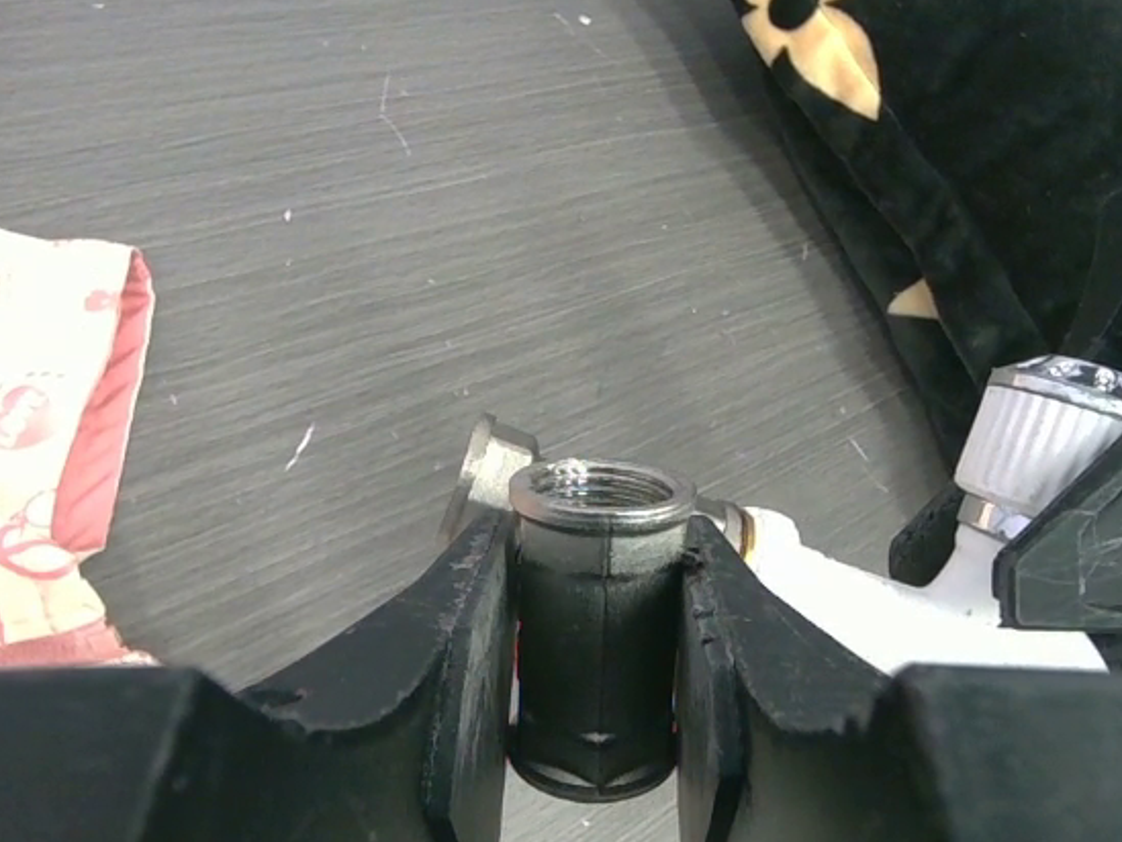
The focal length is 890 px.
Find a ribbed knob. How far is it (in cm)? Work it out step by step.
Pixel: (1059, 409)
Opposite edges: (967, 493), (1096, 364)
Size in pixels = √((1096 − 967)² + (493 − 364)²) = 182 px
Real size ≈ 3.5 cm
Distance = focal length × real size ÷ size in pixels = 890 × 3.5 ÷ 182 = 17.1 cm
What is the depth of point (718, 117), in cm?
59.0
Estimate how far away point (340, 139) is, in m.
0.46
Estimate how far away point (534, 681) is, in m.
0.12
